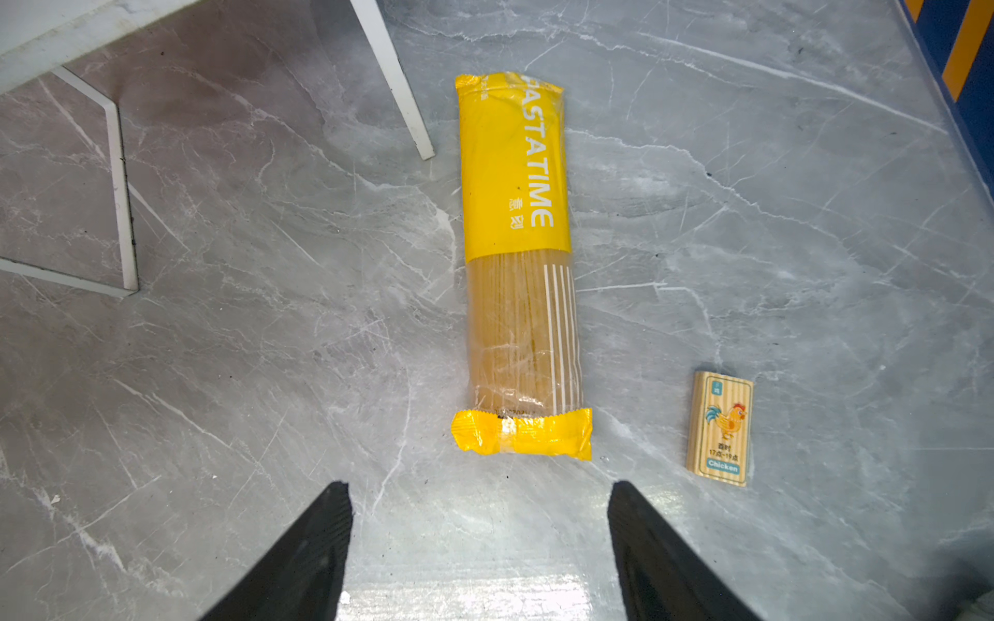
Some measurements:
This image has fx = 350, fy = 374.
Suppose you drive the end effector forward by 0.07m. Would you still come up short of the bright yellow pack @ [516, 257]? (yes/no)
Yes
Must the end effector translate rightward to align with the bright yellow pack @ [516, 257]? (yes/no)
Yes
